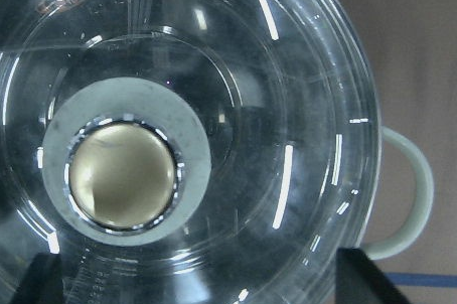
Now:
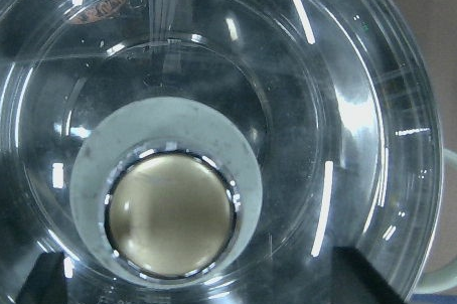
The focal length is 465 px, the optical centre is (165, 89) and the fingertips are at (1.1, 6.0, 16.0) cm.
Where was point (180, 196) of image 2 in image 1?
[130, 159]
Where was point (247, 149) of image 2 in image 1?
[196, 123]
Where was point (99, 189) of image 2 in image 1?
[63, 156]
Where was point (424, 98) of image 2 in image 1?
[369, 90]
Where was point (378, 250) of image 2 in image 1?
[332, 223]
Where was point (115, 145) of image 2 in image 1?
[79, 118]
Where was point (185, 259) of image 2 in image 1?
[136, 213]
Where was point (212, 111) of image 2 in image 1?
[166, 89]
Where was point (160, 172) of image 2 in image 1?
[114, 138]
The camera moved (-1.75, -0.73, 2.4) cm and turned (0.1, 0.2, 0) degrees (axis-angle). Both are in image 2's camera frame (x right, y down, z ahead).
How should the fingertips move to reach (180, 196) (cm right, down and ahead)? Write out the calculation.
Match in image 1: (130, 159)
Lens distortion: small
Without the rotation = (130, 159) rotated by (-0.1, -0.2, 0) degrees = (128, 160)
Shift in x = 128 - 180 = -52 px
Pixels from centre = 128 - 165 = -37 px
Depth = (focal length · move right - pixels from centre · move ahead) / shift = (465 · (-1.75) - (-37) · 2.4) / (-52) = (-813.75 - (-88.8)) / (-52) = -724.95 / (-52) = 13.9 cm
Right of the camera = (x - centre x) · depth / focal length = (180 - 165) · 13.9 / 465 = 0.4 cm
Down from the camera = (y - centre y) · depth / focal length = (196 - 89) · 13.9 / 465 = 3.2 cm
From the fingertips = (right, down, depth) - fingertips = (0.4, 3.2, 13.9) - (1.1, 6.0, 16.0) = (-0.7, -2.8, -2.1) cm
Would closing now pinch that exact spot? no
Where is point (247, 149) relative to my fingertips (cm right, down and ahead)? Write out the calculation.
Match in image 1: (196, 123)
Lens distortion: small
Without the rotation = (196, 123) rotated by (-0.1, -0.2, 0) degrees = (194, 124)
Shift in x = 194 - 247 = -53 px
Pixels from centre = 194 - 165 = 29 px
Depth = (focal length · move right - pixels from centre · move ahead) / shift = (465 · (-1.75) - 29 · 2.4) / (-53) = (-813.75 - 69.6) / (-53) = -883.35 / (-53) = 16.7 cm
Right of the camera = (x - centre x) · depth / focal length = (247 - 165) · 16.7 / 465 = 2.9 cm
Down from the camera = (y - centre y) · depth / focal length = (149 - 89) · 16.7 / 465 = 2.2 cm
From the fingertips = (right, down, depth) - fingertips = (2.9, 2.2, 16.7) - (1.1, 6.0, 16.0) = (1.8, -3.8, 0.7) cm
Would closing now pinch that exact spot? no
